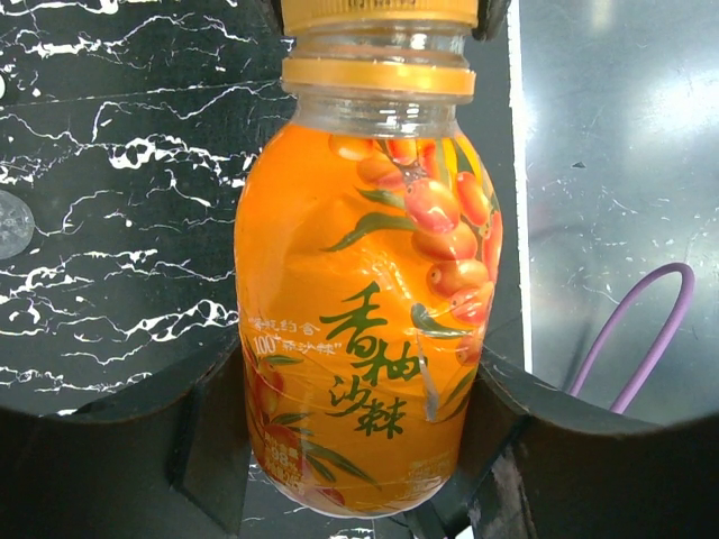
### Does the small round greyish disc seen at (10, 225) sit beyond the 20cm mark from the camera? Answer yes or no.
yes

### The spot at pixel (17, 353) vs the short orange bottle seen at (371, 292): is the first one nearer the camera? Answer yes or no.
no

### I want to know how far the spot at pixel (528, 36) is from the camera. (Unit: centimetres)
37.6cm

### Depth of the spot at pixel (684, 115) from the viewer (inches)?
15.2in

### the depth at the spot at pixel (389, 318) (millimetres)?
87mm

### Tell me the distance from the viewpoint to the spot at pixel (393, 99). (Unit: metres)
0.079m

